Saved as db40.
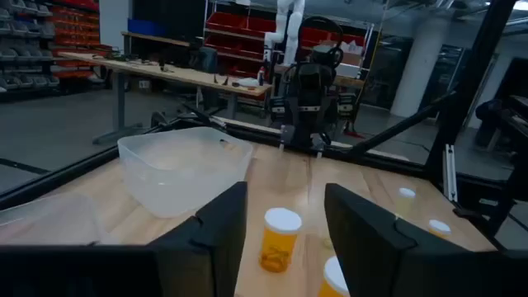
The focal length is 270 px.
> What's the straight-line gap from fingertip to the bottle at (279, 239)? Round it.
22 cm.
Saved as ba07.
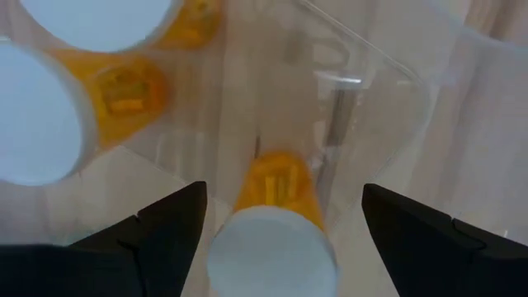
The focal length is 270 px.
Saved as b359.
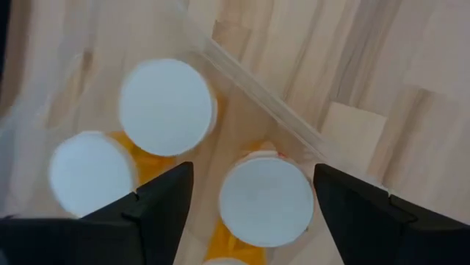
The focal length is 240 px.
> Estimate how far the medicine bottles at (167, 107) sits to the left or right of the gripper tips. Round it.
Left by 4 cm.
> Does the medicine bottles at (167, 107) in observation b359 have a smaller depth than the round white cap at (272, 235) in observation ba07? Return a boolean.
False
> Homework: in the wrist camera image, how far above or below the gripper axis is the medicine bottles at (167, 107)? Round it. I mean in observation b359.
Up by 3 cm.
